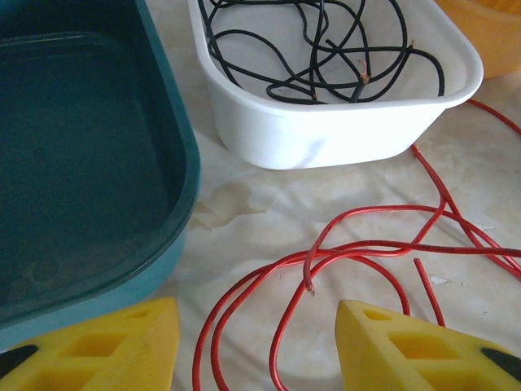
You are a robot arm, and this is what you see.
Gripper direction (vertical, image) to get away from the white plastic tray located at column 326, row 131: down.
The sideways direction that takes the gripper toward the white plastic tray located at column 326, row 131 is right.
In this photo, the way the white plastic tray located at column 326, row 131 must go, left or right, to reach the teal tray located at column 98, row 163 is left.
